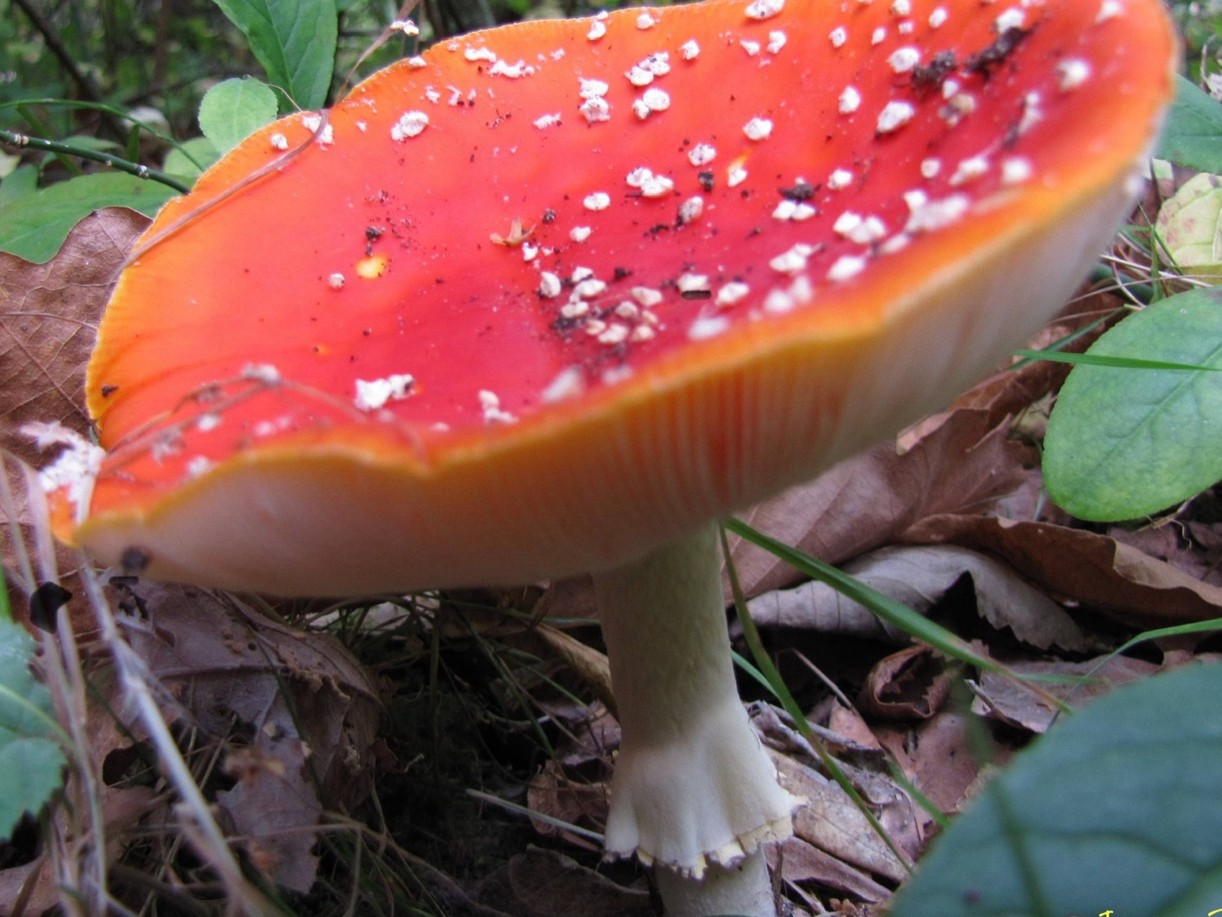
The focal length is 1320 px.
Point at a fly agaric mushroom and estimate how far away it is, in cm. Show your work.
Location: (615, 328)
Opposite edges: (95, 555), (1167, 68)
Span in pixels = √((1167 - 95)² + (555 - 68)²) = 1177 px
Actual span ≈ 13.0 cm
Depth = focal length × actual span / span in pixels = 1320 × 13.0 / 1177 = 14.6 cm
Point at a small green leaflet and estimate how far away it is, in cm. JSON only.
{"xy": [22, 231], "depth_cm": 21.8}
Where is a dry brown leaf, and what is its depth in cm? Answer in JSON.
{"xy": [1092, 570], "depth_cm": 20.9}
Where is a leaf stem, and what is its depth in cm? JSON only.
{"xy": [43, 144], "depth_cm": 21.3}
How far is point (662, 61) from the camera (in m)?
0.174
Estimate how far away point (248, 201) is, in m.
0.168
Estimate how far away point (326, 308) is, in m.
0.157
